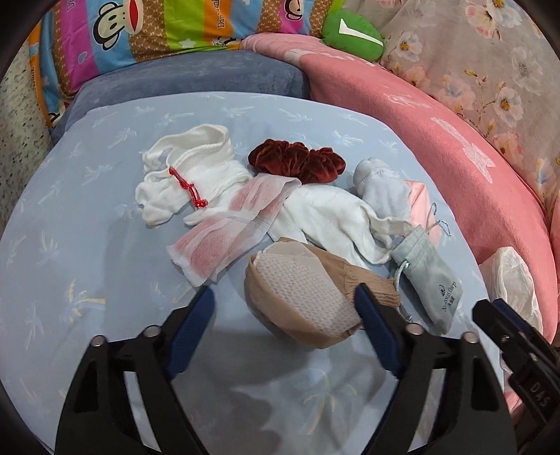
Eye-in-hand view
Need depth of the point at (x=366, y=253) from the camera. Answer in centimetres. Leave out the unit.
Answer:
16.7
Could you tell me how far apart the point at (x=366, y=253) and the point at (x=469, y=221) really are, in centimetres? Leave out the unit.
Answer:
36.0
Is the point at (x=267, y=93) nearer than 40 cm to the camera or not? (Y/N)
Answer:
N.
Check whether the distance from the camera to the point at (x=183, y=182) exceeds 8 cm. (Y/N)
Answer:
Y.
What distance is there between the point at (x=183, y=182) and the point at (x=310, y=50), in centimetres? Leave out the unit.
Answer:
76.7
